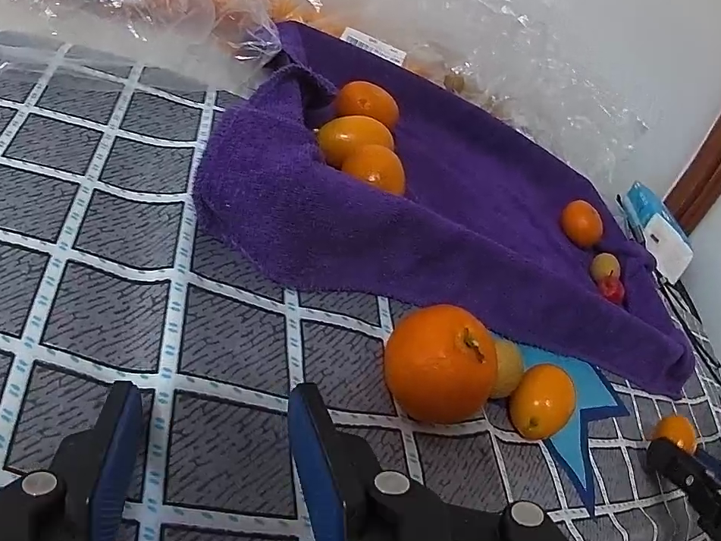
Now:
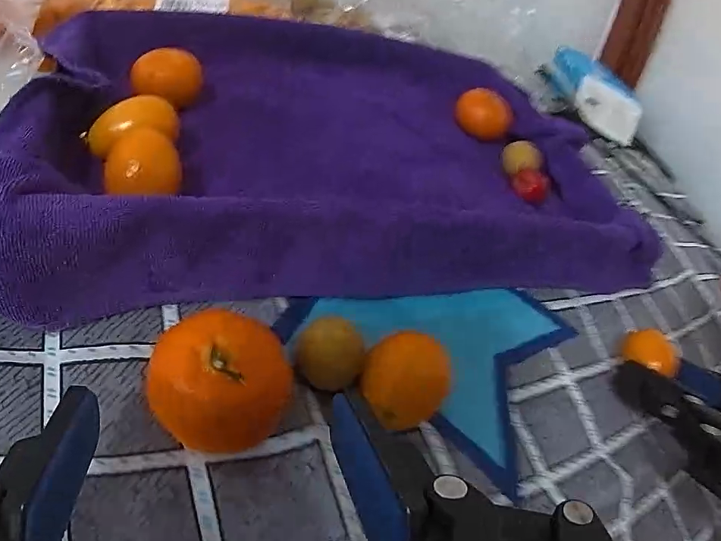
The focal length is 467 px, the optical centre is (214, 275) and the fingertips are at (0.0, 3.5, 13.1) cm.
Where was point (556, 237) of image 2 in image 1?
[636, 333]
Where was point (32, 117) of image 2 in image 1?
[294, 98]
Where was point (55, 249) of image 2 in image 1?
[345, 219]
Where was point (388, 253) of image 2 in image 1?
[538, 309]
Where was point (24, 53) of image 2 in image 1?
[259, 37]
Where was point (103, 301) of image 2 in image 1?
[344, 277]
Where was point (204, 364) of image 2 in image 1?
[458, 344]
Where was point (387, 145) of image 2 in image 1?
[516, 226]
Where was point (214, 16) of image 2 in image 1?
[399, 68]
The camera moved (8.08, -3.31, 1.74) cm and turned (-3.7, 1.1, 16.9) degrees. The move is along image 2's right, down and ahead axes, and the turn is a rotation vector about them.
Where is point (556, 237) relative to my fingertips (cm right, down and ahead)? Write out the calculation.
Same point in image 1: (636, 333)
Lens distortion: too large to triangulate
Depth ~ 17.7 cm
Right of the camera ~ 16.2 cm
Down from the camera ~ -1.8 cm
From the fingertips = (right, down, depth) - fingertips = (16.2, -1.8, 17.7) - (0.0, 3.5, 13.1) = (16.2, -5.3, 4.6) cm
Would closing now pinch that exact spot? no
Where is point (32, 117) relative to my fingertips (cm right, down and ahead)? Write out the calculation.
Same point in image 1: (294, 98)
Lens distortion: too large to triangulate
Depth ~ 17.5 cm
Right of the camera ~ -7.5 cm
Down from the camera ~ -6.5 cm
From the fingertips = (right, down, depth) - fingertips = (-7.5, -6.5, 17.5) - (0.0, 3.5, 13.1) = (-7.5, -10.0, 4.4) cm
Would closing now pinch that exact spot? no
